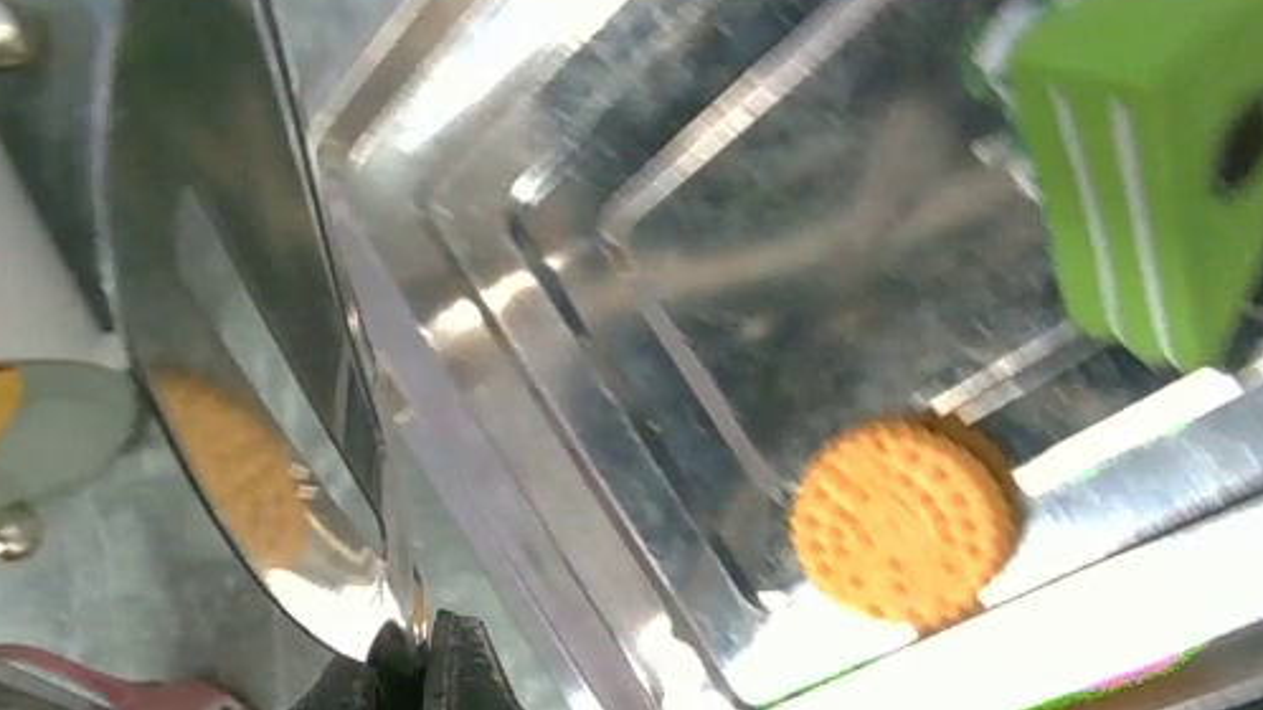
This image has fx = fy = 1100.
> If the green treat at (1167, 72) were nudged toward the picture's centre line, which way would it travel, left or right?
Left.
> Want the orange cookie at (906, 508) closer to the image centre? Push it from which side, right or left?
Right.
> Which way should the camera pan to push the green treat out of the frame as quickly as possible: left or right?
Left.
> Would panning the wrist camera slightly right bring the orange cookie nearer the image centre?
Yes.
> Under the rule 'ignore the green treat unless it is the nearer of it and the orange cookie to the lens', is the green treat ignored?
No.
> Towing the green treat and the orange cookie away from the lens together, is the green treat the trailing one?
Yes.
